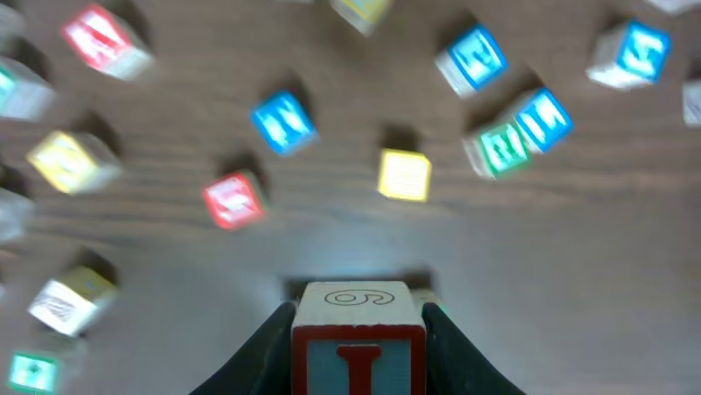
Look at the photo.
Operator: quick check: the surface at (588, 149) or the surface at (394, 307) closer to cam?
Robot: The surface at (394, 307), by the look of it.
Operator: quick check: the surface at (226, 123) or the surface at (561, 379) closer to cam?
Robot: The surface at (226, 123), by the look of it.
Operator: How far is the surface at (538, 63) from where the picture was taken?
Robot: It's 10.6 inches away.
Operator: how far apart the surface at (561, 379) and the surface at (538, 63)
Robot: The distance is about 10.4 inches.
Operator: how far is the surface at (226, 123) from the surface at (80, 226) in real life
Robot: Around 5.4 inches.
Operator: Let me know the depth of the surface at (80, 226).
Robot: Roughly 10.6 inches.
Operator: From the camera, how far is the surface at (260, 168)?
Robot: That's 10.6 inches.
